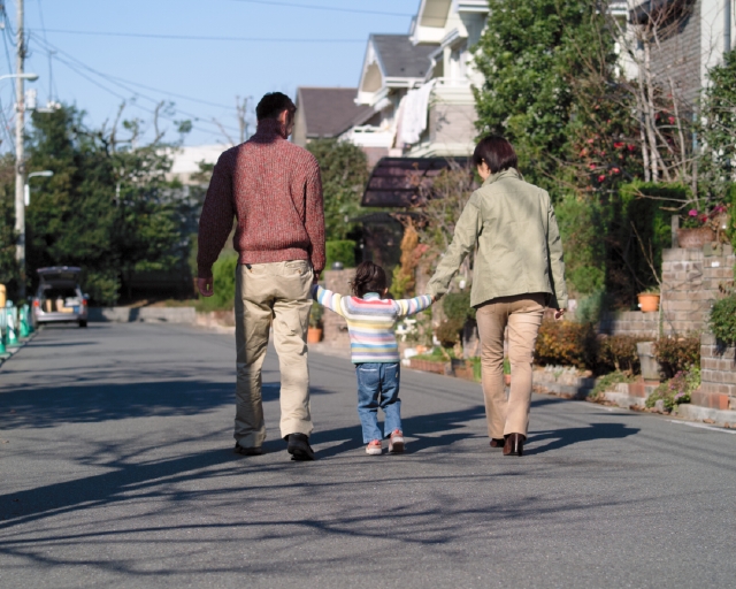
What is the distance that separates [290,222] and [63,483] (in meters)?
2.06

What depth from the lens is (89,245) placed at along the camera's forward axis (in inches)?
2115

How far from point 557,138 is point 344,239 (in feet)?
41.9

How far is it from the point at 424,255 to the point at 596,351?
1023 cm

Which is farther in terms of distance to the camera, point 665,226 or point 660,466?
point 665,226

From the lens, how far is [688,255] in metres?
12.0

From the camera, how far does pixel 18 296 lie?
42375 mm

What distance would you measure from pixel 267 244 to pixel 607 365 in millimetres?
7201

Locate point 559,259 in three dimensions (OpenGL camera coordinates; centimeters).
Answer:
(128, 24, -738)

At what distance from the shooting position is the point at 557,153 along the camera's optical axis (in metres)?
24.1

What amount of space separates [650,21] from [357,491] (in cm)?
1345

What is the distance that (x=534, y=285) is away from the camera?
7156 mm

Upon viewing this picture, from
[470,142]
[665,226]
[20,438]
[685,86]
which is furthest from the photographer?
[470,142]

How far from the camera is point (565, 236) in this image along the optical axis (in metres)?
16.2

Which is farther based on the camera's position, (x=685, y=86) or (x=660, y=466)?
(x=685, y=86)

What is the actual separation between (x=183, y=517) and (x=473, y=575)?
160 centimetres

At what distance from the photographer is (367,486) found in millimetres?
5898

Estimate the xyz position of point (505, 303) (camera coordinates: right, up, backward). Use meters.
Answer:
(0.91, -0.06, -7.31)

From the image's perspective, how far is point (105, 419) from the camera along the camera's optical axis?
30.6 ft

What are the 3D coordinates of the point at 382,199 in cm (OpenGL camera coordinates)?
(35, 232, -2691)

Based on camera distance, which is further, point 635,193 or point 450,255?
point 635,193

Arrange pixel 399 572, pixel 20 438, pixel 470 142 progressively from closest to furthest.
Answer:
1. pixel 399 572
2. pixel 20 438
3. pixel 470 142

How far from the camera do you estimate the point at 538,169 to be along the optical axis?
22156 mm
